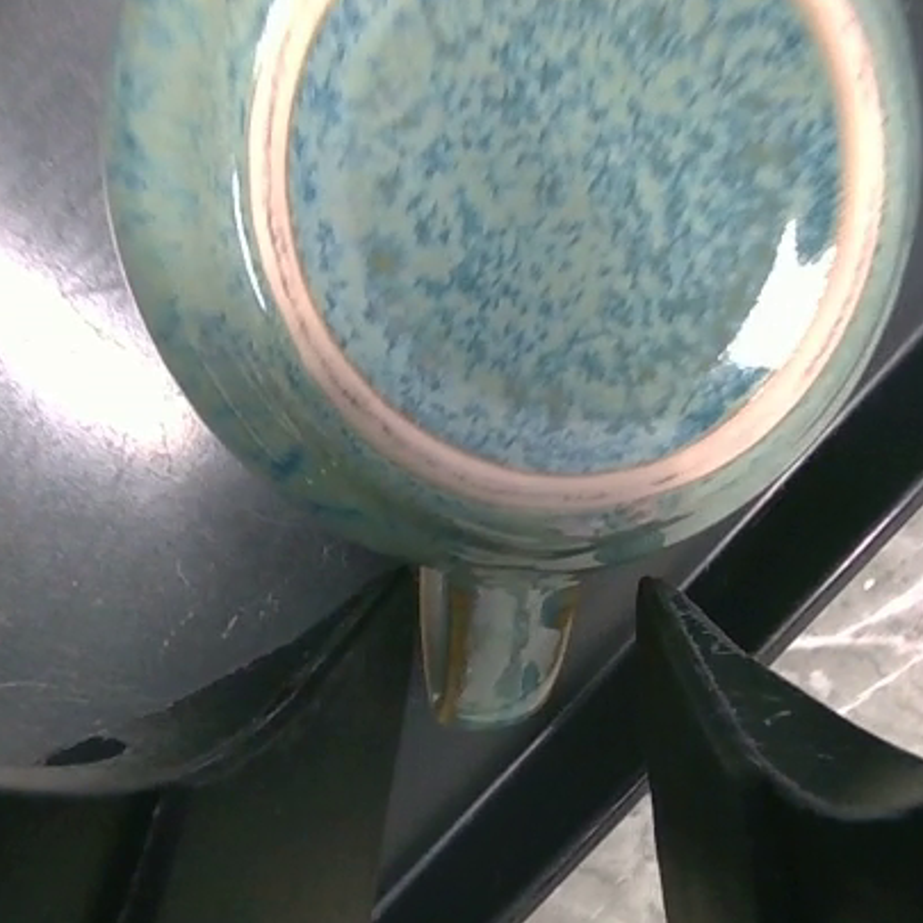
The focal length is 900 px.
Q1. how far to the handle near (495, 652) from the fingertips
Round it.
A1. 0.01 meters.

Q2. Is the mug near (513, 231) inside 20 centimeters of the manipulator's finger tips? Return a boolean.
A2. True

